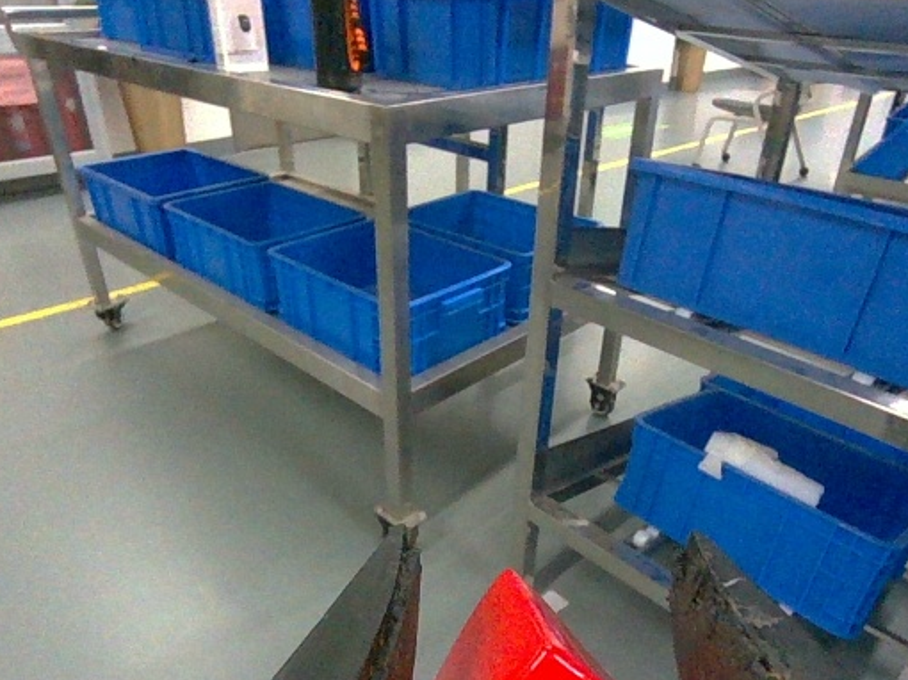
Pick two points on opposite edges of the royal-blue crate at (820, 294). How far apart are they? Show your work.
Actual span ≈ 17.6 cm
Opposite edges: (809, 350), (840, 198)
Span in the image = √((840 - 809)² + (350 - 198)²) = 155 px
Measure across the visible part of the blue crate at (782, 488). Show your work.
Actual span ≈ 43.6 cm
Opposite edges: (655, 411), (904, 563)
Span in the image = √((904 - 655)² + (563 - 411)²) = 292 px
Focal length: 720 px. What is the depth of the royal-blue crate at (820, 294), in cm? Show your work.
Depth = focal length · actual span / span in the image = 720 · 17.6 / 155 = 81.8 cm
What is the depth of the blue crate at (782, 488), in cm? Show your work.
Depth = focal length · actual span / span in the image = 720 · 43.6 / 292 = 107.5 cm
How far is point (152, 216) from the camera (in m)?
1.837
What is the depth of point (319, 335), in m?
1.485
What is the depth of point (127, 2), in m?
1.777
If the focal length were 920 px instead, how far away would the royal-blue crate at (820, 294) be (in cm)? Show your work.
Depth = focal length · actual span / span in the image = 920 · 17.6 / 155 = 104.5 cm
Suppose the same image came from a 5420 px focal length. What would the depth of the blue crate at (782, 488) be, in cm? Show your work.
Depth = focal length · actual span / span in the image = 5420 · 43.6 / 292 = 809.3 cm
